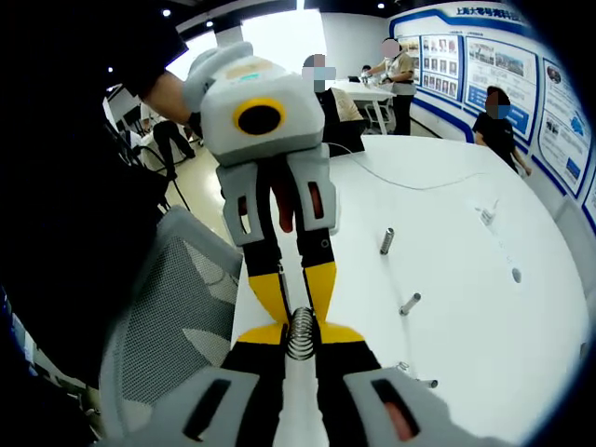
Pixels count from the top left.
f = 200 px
how far is it the spot at pixel [327, 125] to the spot at pixel [383, 195]
Measure in centimeters.
25.3
Could you estimate how far the short metal pin near [386, 240] is from the camera, in centimeters? If something is missing from the image, reply missing.
30.6
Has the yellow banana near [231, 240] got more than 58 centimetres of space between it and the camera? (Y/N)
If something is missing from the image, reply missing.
missing
